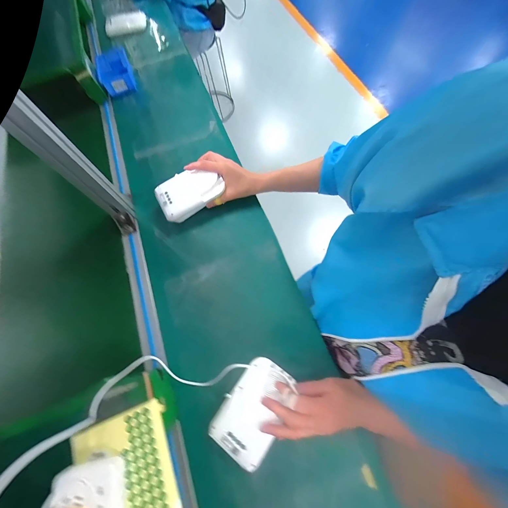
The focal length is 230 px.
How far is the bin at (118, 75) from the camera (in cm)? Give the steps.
Endpoints: (107, 50), (122, 95)
True size ≈ 15.1 cm
Apparent size = √((122 − 107)² + (95 − 50)²) = 47 px
Depth = focal length × true size ÷ apparent size = 230 × 15.1 ÷ 47 = 73.9 cm
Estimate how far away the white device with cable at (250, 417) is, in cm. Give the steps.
Endpoints: (280, 367), (228, 454)
True size ≈ 17.4 cm
Apparent size = √((280 − 228)² + (454 − 367)²) = 101 px
Depth = focal length × true size ÷ apparent size = 230 × 17.4 ÷ 101 = 39.6 cm
